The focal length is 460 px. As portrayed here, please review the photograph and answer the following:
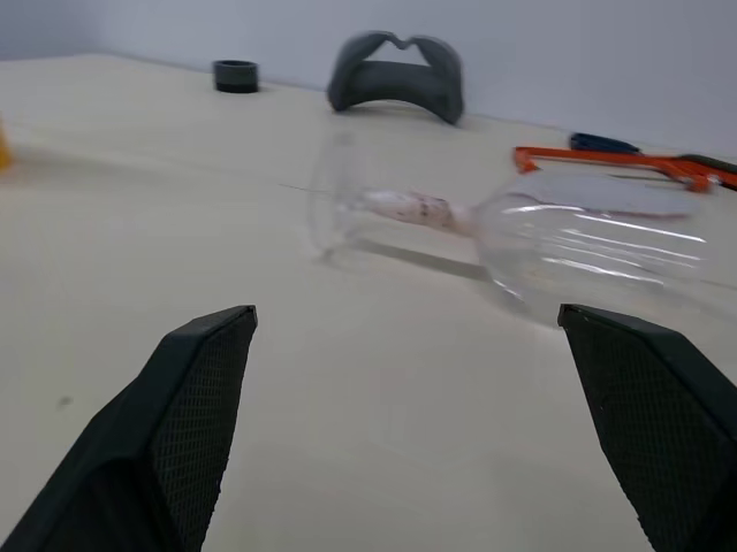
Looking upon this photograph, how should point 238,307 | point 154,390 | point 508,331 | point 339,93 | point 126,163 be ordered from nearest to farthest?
point 154,390 < point 238,307 < point 508,331 < point 126,163 < point 339,93

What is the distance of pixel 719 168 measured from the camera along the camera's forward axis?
17.62 inches

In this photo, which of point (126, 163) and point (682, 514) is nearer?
point (682, 514)

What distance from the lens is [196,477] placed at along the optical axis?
0.068 meters

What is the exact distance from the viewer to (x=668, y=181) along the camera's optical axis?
1.476 feet

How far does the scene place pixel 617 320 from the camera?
0.277ft

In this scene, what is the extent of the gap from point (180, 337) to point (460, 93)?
22.49 inches

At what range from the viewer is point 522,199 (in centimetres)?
21.4

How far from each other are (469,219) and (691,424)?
0.163 meters

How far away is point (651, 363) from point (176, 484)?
2.87 inches

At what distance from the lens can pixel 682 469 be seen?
0.064m

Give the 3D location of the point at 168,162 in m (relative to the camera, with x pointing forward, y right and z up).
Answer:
(0.386, -0.166, 0.096)

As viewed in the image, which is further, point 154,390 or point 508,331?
point 508,331

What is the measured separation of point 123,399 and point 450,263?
0.221 metres

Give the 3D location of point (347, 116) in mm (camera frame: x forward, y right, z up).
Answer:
(581, -20, 203)

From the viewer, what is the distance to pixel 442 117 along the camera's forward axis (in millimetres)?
588

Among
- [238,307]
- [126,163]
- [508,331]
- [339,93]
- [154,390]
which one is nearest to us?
[154,390]

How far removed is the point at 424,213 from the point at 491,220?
0.105ft

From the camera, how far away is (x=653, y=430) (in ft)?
0.229

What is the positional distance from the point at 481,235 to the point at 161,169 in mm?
279

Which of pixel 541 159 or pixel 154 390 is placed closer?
pixel 154 390

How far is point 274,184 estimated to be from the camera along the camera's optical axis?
35.9 cm

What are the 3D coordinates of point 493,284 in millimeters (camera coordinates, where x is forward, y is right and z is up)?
(247, 71, -5)
